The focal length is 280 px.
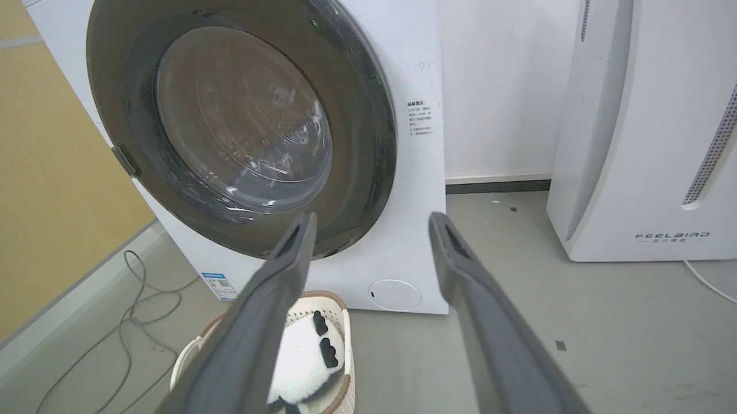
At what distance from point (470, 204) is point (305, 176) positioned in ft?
2.14

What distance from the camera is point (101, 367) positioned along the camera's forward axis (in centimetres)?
69.5

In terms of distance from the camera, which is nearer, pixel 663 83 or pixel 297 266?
pixel 297 266

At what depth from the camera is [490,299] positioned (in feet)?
0.24

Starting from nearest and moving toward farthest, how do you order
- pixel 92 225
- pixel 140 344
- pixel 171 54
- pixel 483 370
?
pixel 483 370
pixel 171 54
pixel 140 344
pixel 92 225

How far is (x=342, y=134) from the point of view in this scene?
388 mm

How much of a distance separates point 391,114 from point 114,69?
1.377ft

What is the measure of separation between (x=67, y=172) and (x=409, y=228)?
44.09 inches

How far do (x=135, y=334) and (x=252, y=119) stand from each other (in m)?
0.75

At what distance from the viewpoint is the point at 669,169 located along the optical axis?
1.612ft

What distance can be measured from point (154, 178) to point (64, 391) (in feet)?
2.14

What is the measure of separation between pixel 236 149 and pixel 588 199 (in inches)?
29.38

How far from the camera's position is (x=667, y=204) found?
53.6 centimetres

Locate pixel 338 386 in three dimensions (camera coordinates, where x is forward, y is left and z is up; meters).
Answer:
(0.524, 0.054, -0.345)

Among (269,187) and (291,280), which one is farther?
(269,187)

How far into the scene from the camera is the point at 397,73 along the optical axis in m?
0.35

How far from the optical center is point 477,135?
0.88 meters

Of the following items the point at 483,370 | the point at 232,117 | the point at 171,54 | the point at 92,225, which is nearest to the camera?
the point at 483,370

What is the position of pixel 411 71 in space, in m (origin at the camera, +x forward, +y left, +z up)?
(0.345, -0.054, 0.161)

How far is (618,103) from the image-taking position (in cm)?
48.5

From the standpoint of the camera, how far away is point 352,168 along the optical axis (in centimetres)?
41.2

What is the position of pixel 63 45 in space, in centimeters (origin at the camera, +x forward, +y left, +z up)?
(42.0, 48.4, 25.1)

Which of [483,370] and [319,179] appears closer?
[483,370]
